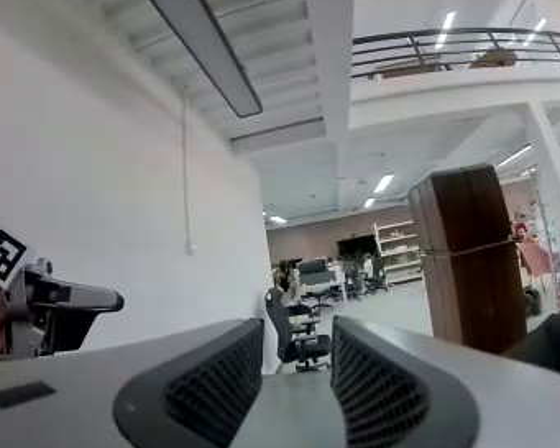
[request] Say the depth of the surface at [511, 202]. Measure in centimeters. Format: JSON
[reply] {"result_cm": 457.6}
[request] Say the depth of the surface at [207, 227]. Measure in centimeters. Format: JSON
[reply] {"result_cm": 206.3}
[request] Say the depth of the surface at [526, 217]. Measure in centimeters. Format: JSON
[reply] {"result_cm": 436.5}
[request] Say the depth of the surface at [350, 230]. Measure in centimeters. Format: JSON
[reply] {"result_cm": 591.8}
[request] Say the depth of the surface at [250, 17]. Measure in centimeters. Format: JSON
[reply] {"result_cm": 126.0}
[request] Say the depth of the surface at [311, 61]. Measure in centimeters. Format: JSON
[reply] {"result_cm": 172.6}
